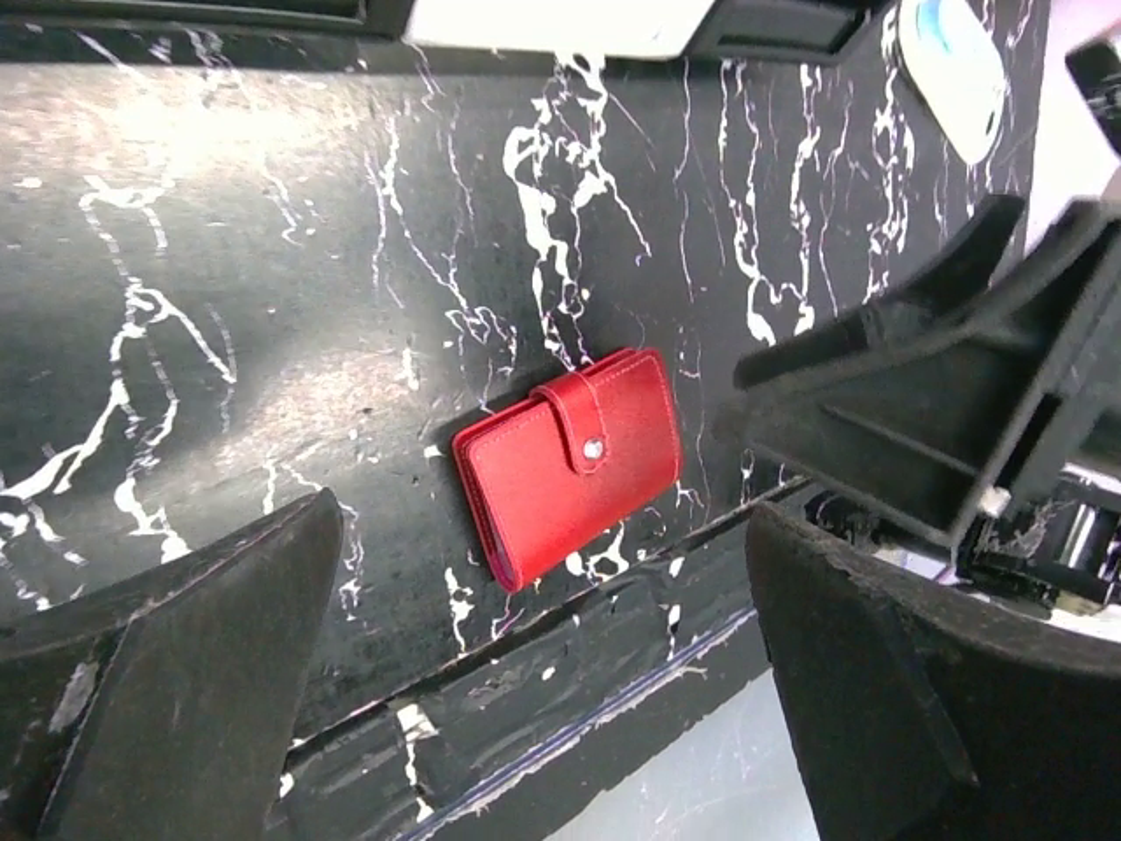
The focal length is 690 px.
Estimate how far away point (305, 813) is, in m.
0.27
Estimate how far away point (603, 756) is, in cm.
37.3
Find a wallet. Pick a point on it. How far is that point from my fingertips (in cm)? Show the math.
Where the fingertips would meet: at (539, 513), depth: about 14.9 cm
Wallet: at (554, 468), depth: about 28.7 cm
Forward = object depth - fingertip depth = 28.7 - 14.9 = 13.8 cm
Right of the fingertips: about 0.5 cm
Down from the fingertips: about -0.1 cm
Total distance = sqrt(forward^2 + right^2 + down^2) = sqrt(13.8^2 + 0.5^2 + (-0.1)^2) = 13.8 cm
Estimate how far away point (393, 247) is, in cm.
24.8
